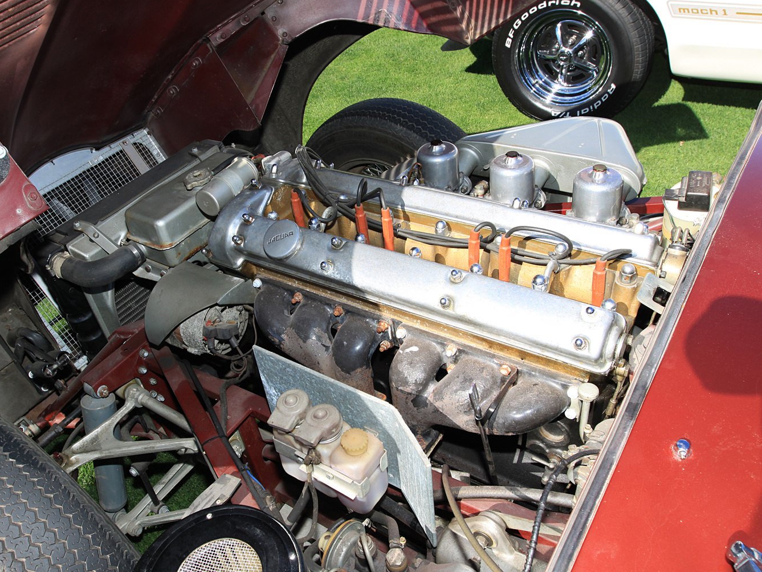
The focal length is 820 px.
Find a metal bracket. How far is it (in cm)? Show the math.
Pixel: (126, 449)
Edge pixels: (61, 454), (183, 417)
Size in pixels = sqrt((183 - 61)^2 + (454 - 417)^2) = 127 px
Actual size: about 20.7 cm
Distance = focal length * actual size / size in pixels = 820 * 20.7 / 127 = 133.7 cm
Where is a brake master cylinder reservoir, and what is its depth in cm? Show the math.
Pixel: (329, 451)
Edge pixels: (276, 406), (381, 496)
Size in pixels = sqrt((381 - 276)^2 + (496 - 406)^2) = 138 px
Actual size: about 18.7 cm
Distance = focal length * actual size / size in pixels = 820 * 18.7 / 138 = 111.1 cm
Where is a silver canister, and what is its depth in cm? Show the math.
Pixel: (225, 185)
Edge pixels: (200, 210), (251, 161)
Size in pixels = sqrt((251 - 200)^2 + (210 - 161)^2) = 71 px
Actual size: about 12.0 cm
Distance = focal length * actual size / size in pixels = 820 * 12.0 / 71 = 138.6 cm
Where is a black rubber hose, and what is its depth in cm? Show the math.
Pixel: (98, 266)
Edge pixels: (54, 274), (145, 259)
Size in pixels = sqrt((145 - 54)^2 + (274 - 259)^2) = 92 px
Actual size: about 15.4 cm
Distance = focal length * actual size / size in pixels = 820 * 15.4 / 92 = 137.3 cm
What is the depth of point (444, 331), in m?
1.162
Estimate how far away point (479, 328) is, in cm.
111.7
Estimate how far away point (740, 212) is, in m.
1.139
